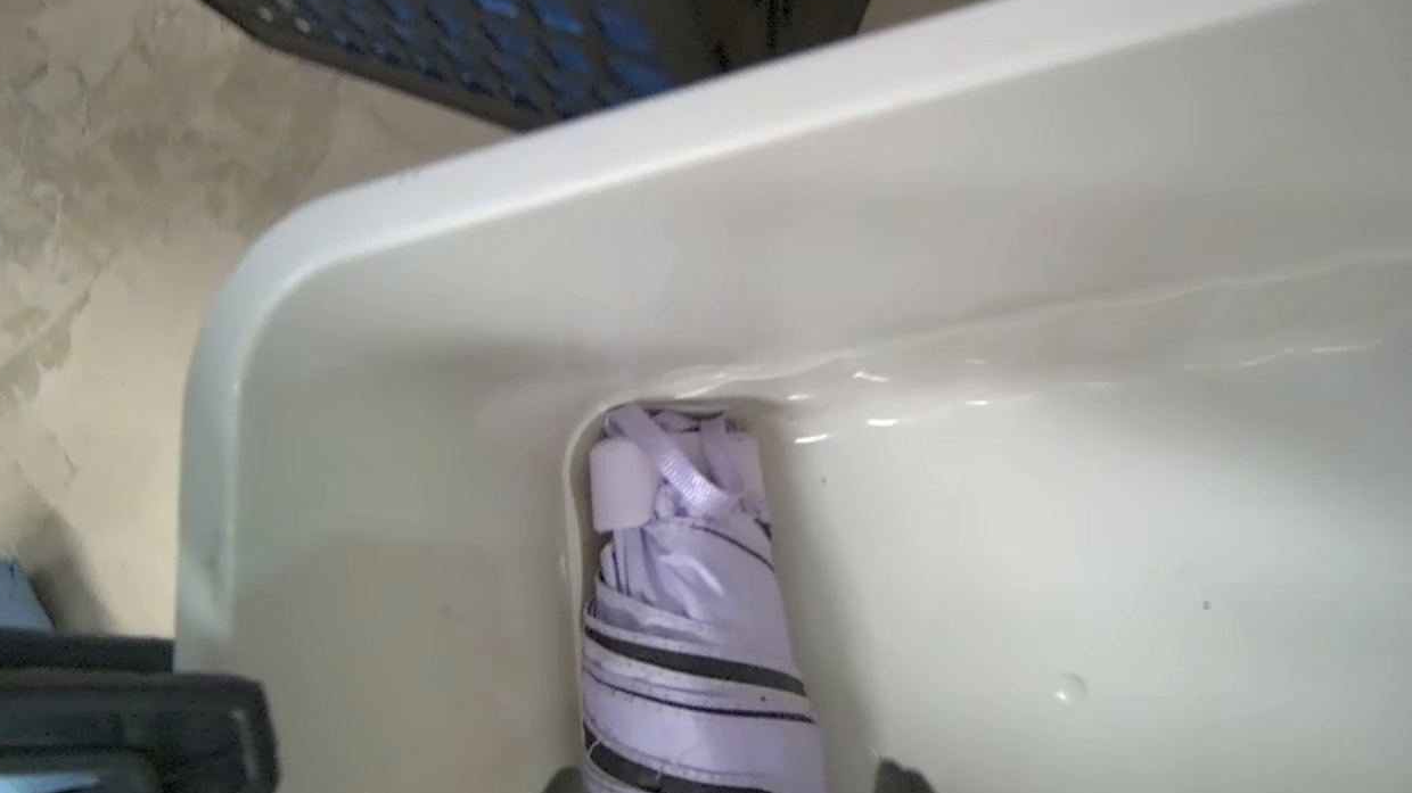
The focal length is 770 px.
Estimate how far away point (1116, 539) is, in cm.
21.3
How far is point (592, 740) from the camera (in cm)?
20.2
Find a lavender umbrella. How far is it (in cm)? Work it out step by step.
Position in the image: (697, 635)
Edges: (586, 749), (819, 734)
Size in pixels = √((819 - 586)² + (749 - 734)²) = 233 px
True size ≈ 6.0 cm
Depth = focal length · true size / size in pixels = 770 · 6.0 / 233 = 19.8 cm
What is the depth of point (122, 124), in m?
0.357
